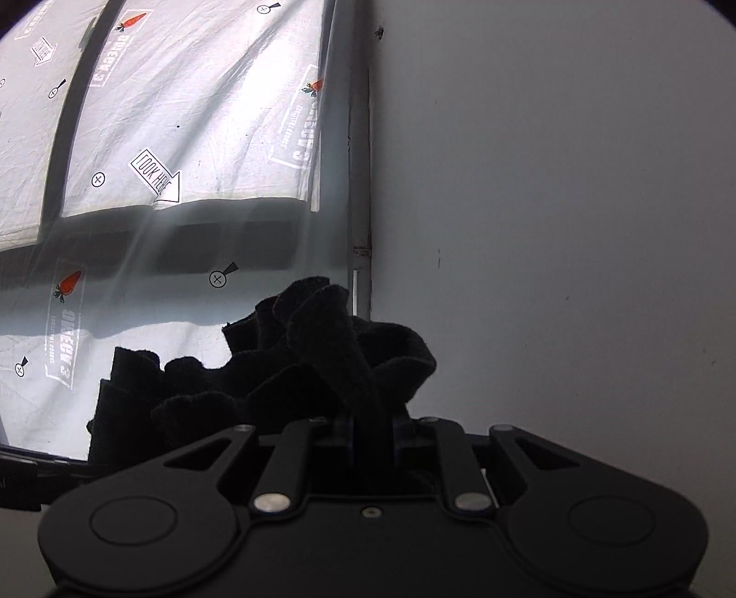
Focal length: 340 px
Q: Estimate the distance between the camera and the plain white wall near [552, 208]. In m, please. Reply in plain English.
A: That's 0.179 m.
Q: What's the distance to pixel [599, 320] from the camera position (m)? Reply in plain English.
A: 0.152 m, roughly.
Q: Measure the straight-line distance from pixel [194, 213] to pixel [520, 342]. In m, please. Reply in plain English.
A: approx 0.486 m
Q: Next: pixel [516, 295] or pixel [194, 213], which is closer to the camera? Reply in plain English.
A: It looks like pixel [516, 295] is nearer.
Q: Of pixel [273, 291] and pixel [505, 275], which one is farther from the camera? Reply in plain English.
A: I'd go with pixel [273, 291].
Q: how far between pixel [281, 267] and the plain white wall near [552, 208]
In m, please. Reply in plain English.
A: It's about 0.416 m.
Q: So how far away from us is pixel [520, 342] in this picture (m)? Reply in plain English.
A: It's about 0.218 m away.
